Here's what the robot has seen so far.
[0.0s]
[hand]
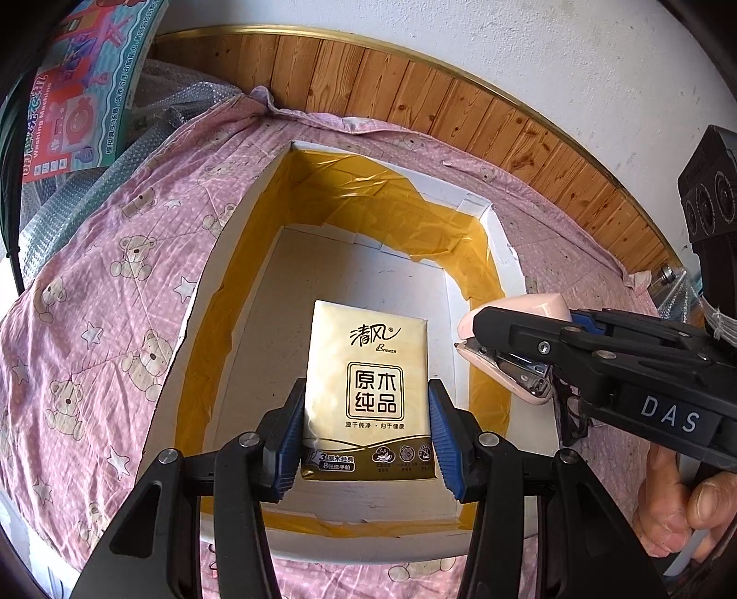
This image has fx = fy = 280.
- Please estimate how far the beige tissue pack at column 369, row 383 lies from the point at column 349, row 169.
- Somewhere around 9.0 inches.
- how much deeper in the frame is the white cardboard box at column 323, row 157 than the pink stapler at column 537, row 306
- Roughly 5.3 inches farther from the camera.
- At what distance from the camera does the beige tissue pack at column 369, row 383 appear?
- About 4.2 inches from the camera.
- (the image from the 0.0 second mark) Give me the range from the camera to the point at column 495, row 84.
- That's 15.4 inches.
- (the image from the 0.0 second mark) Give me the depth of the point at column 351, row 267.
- Roughly 12.8 inches from the viewpoint.
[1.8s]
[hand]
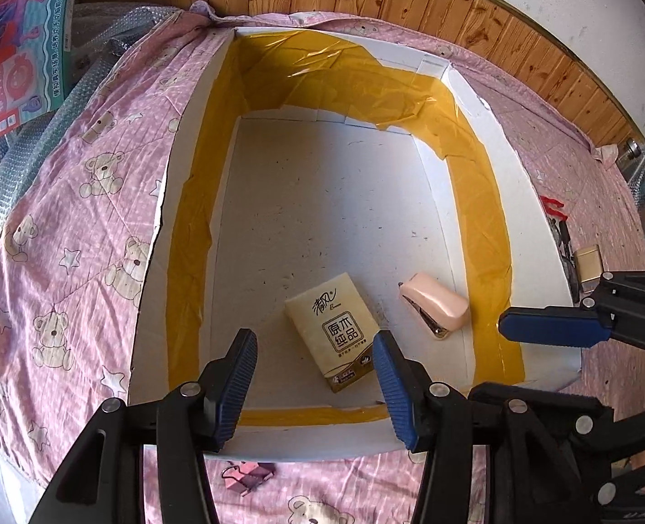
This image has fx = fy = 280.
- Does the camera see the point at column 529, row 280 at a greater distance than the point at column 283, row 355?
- No.
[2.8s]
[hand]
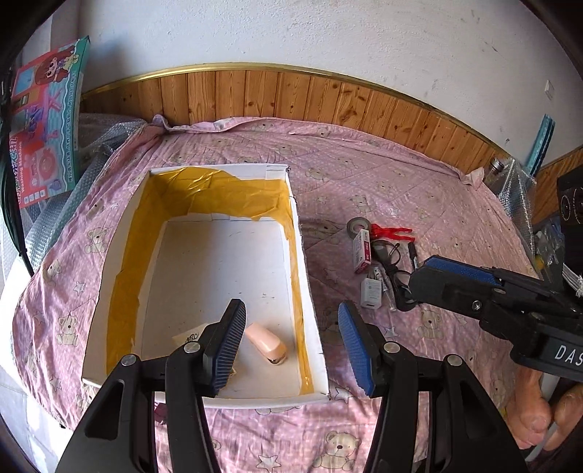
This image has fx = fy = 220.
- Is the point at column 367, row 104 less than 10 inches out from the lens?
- No.
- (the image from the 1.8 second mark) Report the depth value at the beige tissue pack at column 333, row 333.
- 7.5 inches.
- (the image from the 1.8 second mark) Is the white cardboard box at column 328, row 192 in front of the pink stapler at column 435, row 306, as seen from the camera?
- No.
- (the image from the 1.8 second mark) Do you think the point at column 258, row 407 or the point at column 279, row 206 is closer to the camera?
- Should be the point at column 258, row 407.
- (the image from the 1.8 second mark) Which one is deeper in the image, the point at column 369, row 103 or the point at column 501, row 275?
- It's the point at column 369, row 103.
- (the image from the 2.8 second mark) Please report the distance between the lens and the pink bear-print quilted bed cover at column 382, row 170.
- I'd estimate 23.8 inches.
